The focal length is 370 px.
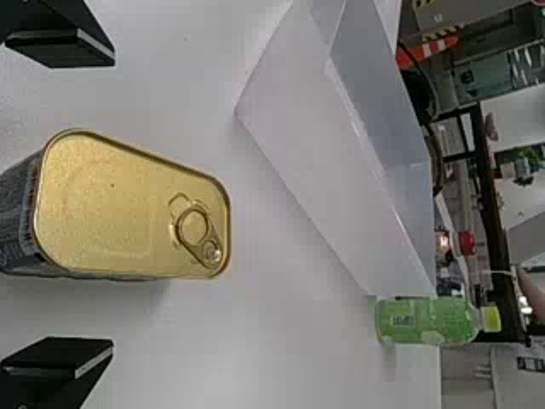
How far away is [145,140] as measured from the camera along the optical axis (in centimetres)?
23.5

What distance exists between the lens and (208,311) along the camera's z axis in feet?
0.831

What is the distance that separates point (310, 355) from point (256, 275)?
110 millimetres

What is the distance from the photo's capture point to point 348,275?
1.499 ft

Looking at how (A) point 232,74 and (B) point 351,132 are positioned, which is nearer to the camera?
(B) point 351,132

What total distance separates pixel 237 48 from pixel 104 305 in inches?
9.85

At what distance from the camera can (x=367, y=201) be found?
0.348 meters

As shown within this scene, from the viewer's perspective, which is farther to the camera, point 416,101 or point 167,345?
point 416,101

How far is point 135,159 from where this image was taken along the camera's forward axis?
0.165 meters

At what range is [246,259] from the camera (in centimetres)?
29.6

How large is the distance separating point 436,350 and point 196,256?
766 mm

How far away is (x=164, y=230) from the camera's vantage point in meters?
0.172

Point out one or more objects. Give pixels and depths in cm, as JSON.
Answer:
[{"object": "tin", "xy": [133, 208], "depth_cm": 16.1}]

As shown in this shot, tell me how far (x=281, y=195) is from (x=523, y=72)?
9.474 metres

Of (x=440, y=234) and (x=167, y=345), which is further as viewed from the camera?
(x=440, y=234)

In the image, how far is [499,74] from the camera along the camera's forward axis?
788.7 cm

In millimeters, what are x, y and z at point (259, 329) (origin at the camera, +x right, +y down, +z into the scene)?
(-10, 100, 295)

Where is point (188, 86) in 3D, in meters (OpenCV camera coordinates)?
(-0.062, -0.088, 0.276)
